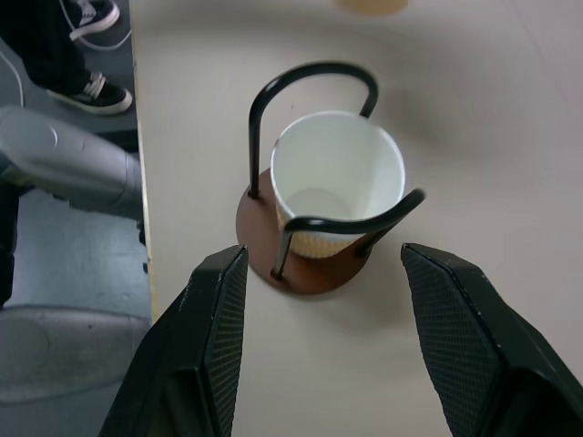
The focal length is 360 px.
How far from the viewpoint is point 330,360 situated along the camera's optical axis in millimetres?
244

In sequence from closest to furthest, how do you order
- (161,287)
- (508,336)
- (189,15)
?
(508,336) → (161,287) → (189,15)

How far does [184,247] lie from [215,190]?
4.9 centimetres

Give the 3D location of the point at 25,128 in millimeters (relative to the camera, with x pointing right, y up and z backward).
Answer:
(-263, 90, -359)

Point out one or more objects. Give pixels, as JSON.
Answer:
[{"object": "holder", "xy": [272, 264]}]

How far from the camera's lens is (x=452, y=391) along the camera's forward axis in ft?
0.238

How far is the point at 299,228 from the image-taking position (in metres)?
0.155

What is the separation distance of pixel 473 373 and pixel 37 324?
377mm

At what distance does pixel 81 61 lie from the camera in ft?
3.300

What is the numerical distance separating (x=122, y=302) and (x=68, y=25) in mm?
843

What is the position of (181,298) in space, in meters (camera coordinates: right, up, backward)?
(-0.021, -0.016, -0.071)

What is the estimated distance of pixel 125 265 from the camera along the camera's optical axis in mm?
960

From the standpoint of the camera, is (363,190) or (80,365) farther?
(80,365)

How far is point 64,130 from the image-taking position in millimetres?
380

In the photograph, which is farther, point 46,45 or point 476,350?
point 46,45

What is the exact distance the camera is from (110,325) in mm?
371

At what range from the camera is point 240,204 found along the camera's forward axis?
0.269 metres

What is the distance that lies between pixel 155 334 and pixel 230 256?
28 millimetres
